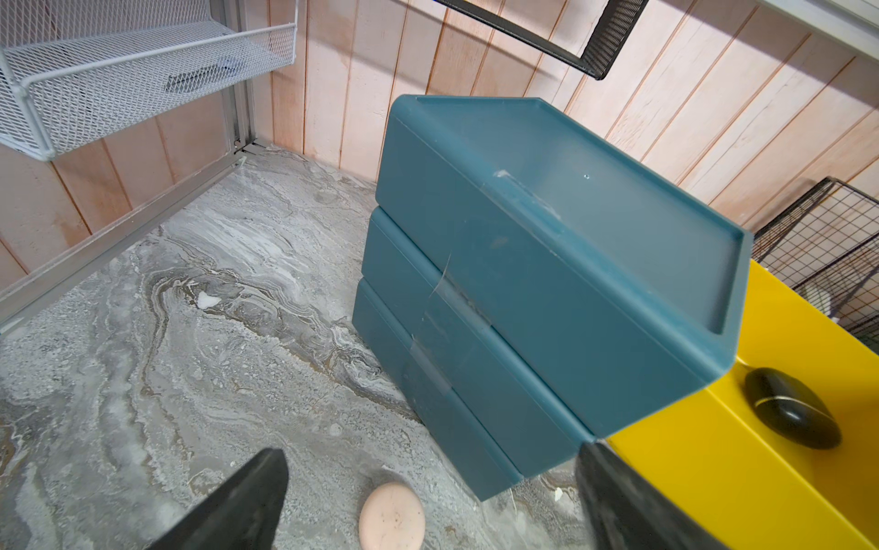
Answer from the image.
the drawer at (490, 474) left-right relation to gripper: Right
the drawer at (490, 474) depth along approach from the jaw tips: 8.2 cm
